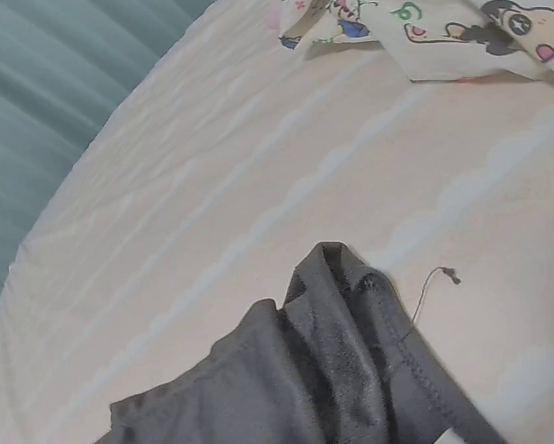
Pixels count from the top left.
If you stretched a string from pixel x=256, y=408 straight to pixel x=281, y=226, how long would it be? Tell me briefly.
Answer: Roughly 107 mm.
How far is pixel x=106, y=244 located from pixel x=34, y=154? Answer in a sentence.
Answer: It comes to 1317 mm.
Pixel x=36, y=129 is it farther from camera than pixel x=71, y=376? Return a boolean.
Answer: True
